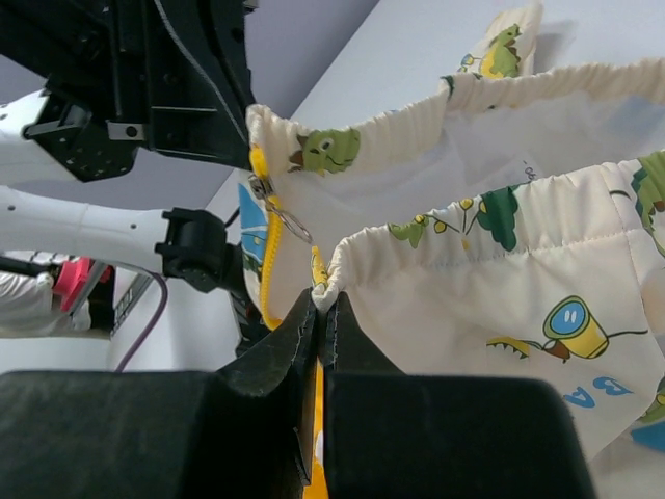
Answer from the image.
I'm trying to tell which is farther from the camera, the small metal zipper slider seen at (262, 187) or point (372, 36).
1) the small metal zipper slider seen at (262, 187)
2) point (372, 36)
2
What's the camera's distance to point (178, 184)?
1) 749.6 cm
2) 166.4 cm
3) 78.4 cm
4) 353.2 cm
3
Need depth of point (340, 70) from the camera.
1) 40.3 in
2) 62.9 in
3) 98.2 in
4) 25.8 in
4
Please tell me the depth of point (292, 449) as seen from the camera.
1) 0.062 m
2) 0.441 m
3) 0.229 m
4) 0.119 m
1
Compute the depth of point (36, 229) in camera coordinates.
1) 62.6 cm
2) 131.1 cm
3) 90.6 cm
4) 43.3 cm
4
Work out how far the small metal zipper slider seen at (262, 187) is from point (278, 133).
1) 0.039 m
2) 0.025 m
2
